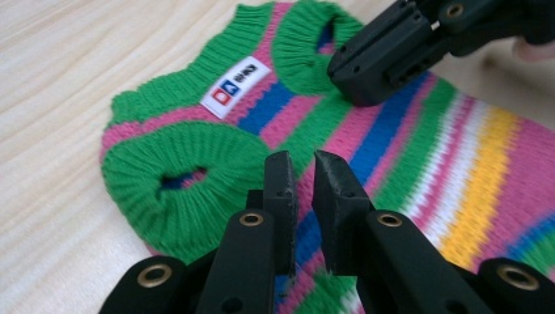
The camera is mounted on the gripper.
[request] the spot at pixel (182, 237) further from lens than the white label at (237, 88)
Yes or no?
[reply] no
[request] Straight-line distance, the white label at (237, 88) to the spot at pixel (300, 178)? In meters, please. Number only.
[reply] 0.061
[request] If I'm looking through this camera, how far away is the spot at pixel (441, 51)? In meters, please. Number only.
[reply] 0.102
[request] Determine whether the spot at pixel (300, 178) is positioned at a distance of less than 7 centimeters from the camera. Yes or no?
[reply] no
